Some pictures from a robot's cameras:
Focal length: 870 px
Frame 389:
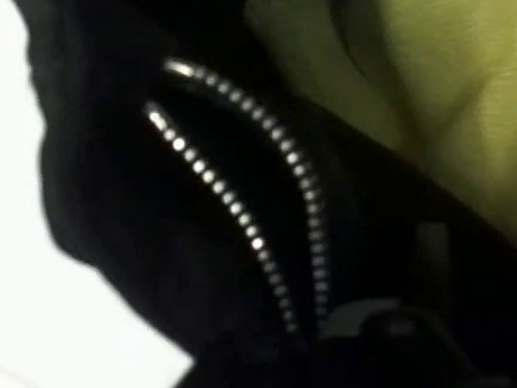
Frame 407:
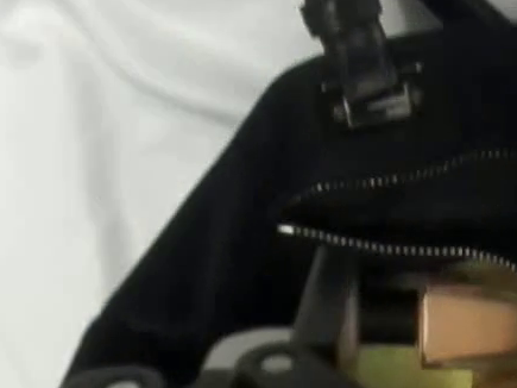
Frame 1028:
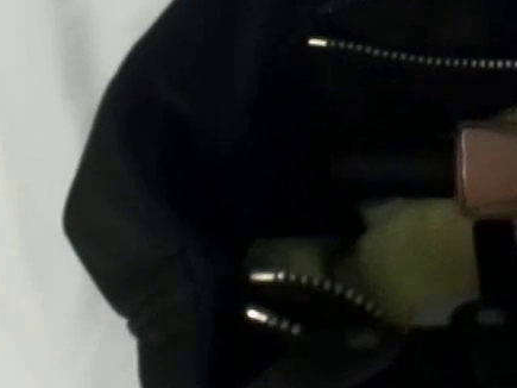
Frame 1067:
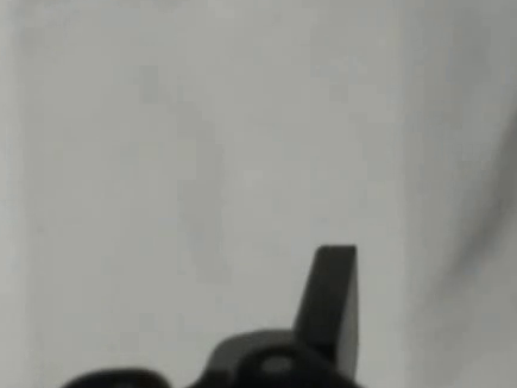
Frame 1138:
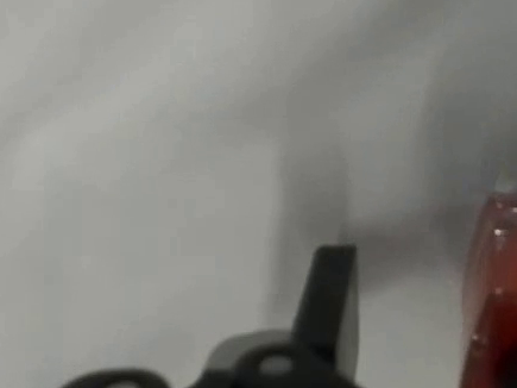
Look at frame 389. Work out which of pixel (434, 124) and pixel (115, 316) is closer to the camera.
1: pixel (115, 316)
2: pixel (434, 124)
2
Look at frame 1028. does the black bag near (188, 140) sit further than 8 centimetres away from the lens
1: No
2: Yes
2
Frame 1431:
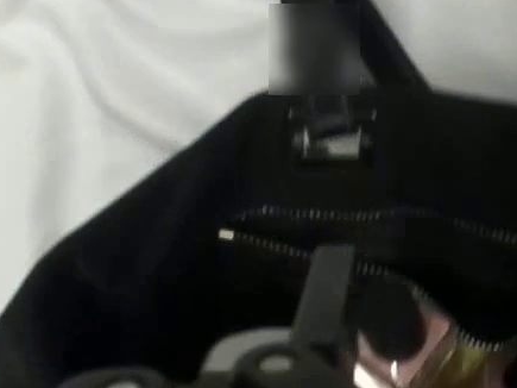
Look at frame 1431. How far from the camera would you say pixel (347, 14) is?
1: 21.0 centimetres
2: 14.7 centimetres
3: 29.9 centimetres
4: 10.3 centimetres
3
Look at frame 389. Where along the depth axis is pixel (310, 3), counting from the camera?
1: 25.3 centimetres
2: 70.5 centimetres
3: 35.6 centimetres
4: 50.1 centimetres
1
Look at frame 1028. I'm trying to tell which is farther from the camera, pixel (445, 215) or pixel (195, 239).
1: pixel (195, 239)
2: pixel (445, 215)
2
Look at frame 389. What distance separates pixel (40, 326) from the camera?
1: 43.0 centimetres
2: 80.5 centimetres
1
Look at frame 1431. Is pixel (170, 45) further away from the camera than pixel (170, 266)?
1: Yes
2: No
1
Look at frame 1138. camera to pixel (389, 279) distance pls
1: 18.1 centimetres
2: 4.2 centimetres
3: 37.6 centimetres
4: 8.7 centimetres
1
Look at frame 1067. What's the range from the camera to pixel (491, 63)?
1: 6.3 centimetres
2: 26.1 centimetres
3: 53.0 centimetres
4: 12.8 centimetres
2
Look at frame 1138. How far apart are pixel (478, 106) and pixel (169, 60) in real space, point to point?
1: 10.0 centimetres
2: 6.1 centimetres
2
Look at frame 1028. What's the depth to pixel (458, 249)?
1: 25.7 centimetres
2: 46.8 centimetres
1
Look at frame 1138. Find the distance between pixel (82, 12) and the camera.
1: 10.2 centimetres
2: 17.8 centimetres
2
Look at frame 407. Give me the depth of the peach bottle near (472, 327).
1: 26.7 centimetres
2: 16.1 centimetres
1
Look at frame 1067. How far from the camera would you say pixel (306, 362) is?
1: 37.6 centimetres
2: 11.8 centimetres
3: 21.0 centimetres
2
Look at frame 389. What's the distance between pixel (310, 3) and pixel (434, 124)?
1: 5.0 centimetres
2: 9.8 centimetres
1
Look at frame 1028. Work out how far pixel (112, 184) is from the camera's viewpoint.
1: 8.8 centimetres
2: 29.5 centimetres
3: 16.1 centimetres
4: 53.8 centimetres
3
